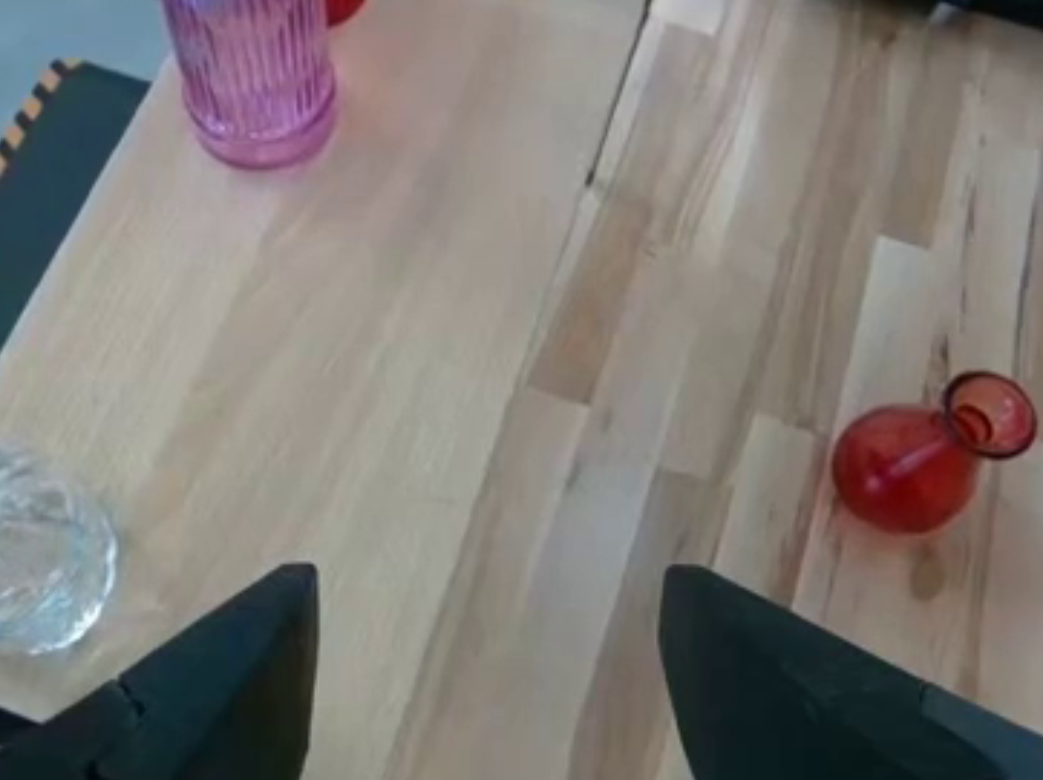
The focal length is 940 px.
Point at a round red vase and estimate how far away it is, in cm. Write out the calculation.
Pixel: (909, 456)
Endpoints: (839, 495), (1034, 418)
Span in the image = sqrt((1034 - 839)**2 + (495 - 418)**2) = 210 px
True span ~ 10.1 cm
Depth = focal length * true span / span in the image = 940 * 10.1 / 210 = 45.2 cm
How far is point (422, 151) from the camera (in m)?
0.41
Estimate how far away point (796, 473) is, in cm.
51.4
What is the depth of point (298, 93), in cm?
37.2
